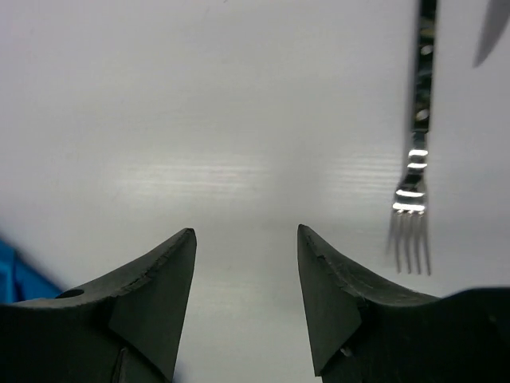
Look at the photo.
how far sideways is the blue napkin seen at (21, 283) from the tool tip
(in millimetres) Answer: left: 192
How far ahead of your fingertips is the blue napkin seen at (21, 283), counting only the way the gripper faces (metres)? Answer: 0.030
